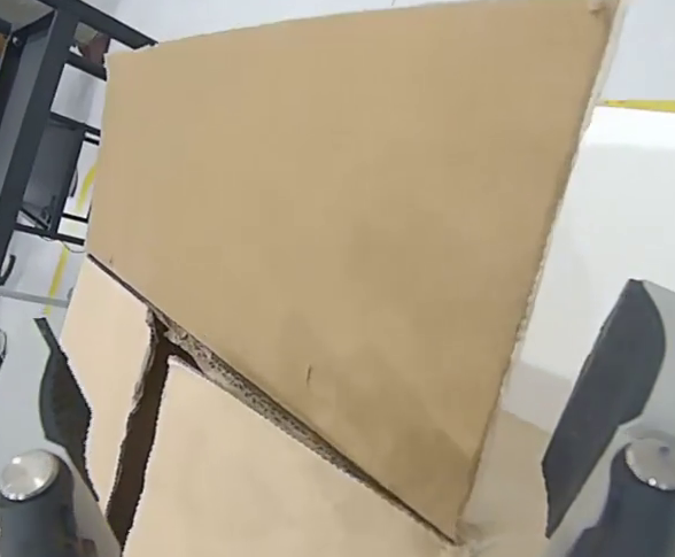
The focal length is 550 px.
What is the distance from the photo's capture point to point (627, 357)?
0.085 meters

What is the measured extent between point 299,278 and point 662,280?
0.180 metres

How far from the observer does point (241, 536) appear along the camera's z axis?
0.543 ft

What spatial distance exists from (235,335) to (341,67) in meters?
0.092

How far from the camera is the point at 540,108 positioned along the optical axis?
109 millimetres

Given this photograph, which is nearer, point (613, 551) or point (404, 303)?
point (613, 551)

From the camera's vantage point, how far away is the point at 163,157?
0.833 ft

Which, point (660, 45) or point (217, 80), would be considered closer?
point (217, 80)

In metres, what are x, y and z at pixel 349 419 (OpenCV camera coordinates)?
(0.002, 0.037, 0.138)

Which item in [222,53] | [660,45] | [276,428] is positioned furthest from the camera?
[660,45]

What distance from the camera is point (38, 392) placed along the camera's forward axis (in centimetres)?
9.5

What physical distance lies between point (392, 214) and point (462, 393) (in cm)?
4.6

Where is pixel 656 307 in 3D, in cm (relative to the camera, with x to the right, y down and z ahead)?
(5.1, 0.6, 8.6)

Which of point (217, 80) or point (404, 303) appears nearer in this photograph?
point (404, 303)

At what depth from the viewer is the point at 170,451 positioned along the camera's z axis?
0.206 meters

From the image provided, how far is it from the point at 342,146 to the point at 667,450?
0.109 metres

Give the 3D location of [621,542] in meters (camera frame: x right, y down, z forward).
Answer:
(0.034, 0.032, 0.065)

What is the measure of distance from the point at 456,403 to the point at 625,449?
4.4cm

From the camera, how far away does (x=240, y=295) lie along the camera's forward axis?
0.604 feet

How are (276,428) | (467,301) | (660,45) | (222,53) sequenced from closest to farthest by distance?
(467,301) < (276,428) < (222,53) < (660,45)

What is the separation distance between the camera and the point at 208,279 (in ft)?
0.668

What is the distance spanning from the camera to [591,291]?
26.8cm

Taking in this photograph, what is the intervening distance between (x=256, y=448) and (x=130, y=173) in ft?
0.587
